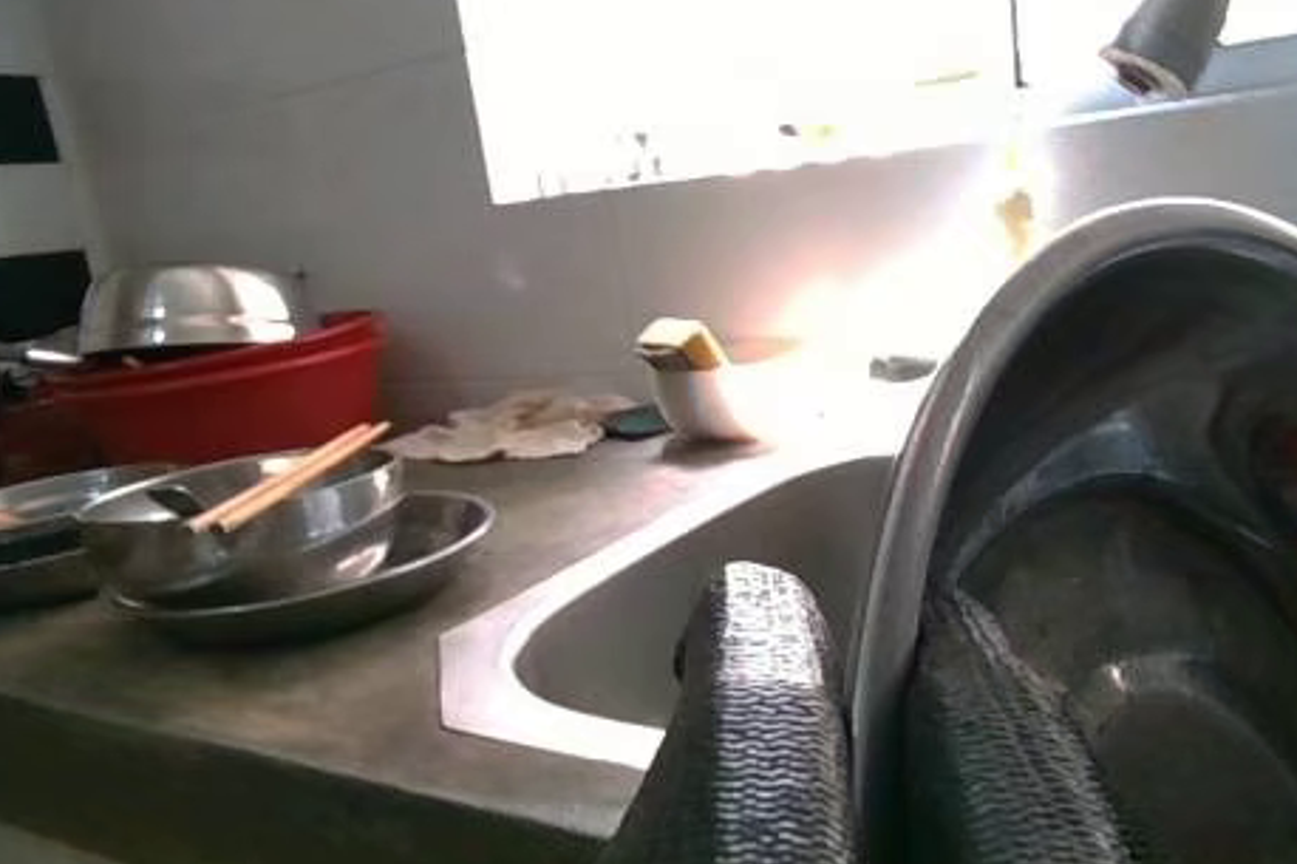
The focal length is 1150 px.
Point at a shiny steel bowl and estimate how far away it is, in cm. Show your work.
Pixel: (171, 304)
Opposite edges: (83, 313), (301, 298)
Apparent size = sqrt((301 - 83)^2 + (313 - 298)^2) = 219 px
Physical size: about 16.7 cm
Distance from the camera = focal length * physical size / apparent size = 1150 * 16.7 / 219 = 87.7 cm
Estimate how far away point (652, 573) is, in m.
0.58
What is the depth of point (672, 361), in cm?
78.6
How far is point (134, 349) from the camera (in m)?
0.90
